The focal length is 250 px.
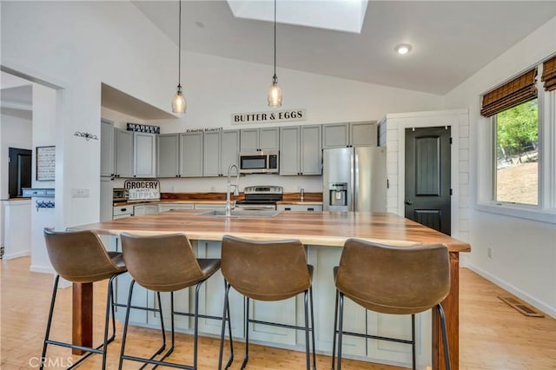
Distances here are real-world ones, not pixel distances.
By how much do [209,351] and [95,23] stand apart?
157 inches

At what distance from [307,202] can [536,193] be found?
2.52 metres

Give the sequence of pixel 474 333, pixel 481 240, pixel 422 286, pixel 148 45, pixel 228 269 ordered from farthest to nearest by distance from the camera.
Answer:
pixel 148 45
pixel 481 240
pixel 474 333
pixel 228 269
pixel 422 286

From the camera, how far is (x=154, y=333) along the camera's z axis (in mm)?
1942

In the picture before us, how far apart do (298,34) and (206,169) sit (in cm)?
265

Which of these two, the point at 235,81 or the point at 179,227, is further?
the point at 235,81

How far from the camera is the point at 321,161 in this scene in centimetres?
411

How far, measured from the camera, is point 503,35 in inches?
93.6

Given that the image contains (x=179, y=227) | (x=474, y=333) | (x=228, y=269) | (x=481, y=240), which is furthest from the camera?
(x=481, y=240)

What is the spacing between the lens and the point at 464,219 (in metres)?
3.38

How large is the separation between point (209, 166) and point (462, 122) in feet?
12.9

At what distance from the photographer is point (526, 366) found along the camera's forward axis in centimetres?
157

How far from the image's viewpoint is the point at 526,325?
6.59ft

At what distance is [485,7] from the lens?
6.81ft

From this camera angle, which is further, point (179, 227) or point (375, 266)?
point (179, 227)

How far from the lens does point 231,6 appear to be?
116 inches

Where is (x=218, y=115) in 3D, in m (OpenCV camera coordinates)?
(-1.13, -1.33, 4.79)

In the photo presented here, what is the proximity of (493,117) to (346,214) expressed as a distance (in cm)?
250

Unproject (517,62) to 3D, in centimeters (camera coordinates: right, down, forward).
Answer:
(237, -122, 249)

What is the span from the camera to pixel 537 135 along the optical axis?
2410mm

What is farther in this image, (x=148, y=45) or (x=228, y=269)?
(x=148, y=45)

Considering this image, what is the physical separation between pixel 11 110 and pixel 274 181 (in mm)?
5083

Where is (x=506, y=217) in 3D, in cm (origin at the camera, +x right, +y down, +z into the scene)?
(244, 35, 268)
